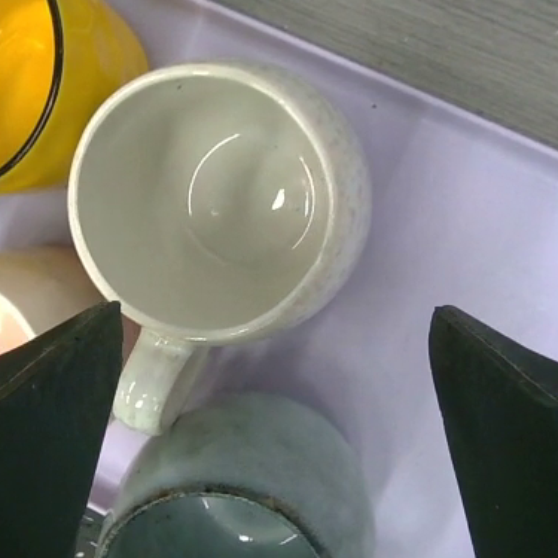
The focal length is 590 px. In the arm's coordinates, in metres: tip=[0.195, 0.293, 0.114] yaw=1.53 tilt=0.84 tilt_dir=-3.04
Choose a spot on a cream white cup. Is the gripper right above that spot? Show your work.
Cream white cup: pixel (219, 180)
Going straight down, the gripper lands at: (281, 310)
Gap right in the picture ≈ -0.039 m
Gap up in the picture ≈ 0.042 m
Picture right, in the arm's axes = (cos(yaw), sin(yaw)) = (cos(1.53), sin(1.53)) = (0.041, 0.999)
Picture up, in the arm's axes = (-sin(yaw), cos(yaw)) = (-0.999, 0.041)
Move = gap right × picture right + gap up × picture up = -0.039 × (0.041, 0.999) + 0.042 × (-0.999, 0.041) = (-0.044, -0.037) m
New position = tip + move = (0.195, 0.293) + (-0.044, -0.037) = (0.151, 0.256) m
Length of the move = √((-0.044)² + (-0.037)²) = 0.057 m
Lined up (within 0.02 m)? 0.057 ≥ 0.02, so no
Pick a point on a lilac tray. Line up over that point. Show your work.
Lilac tray: pixel (500, 226)
Going straight down, the gripper lands at: (281, 310)
Gap right in the picture ≈ 0.076 m
Gap up in the picture ≈ 0.023 m
Picture right, in the arm's axes = (cos(yaw), sin(yaw)) = (cos(1.53), sin(1.53)) = (0.041, 0.999)
Picture up, in the arm's axes = (-sin(yaw), cos(yaw)) = (-0.999, 0.041)
Move = gap right × picture right + gap up × picture up = 0.076 × (0.041, 0.999) + 0.023 × (-0.999, 0.041) = (-0.020, 0.077) m
New position = tip + move = (0.195, 0.293) + (-0.020, 0.077) = (0.175, 0.370) m
Length of the move = √((-0.020)² + 0.077²) = 0.080 m
Lined up before moving (within 0.02 m)? 0.080 ≥ 0.02, so no
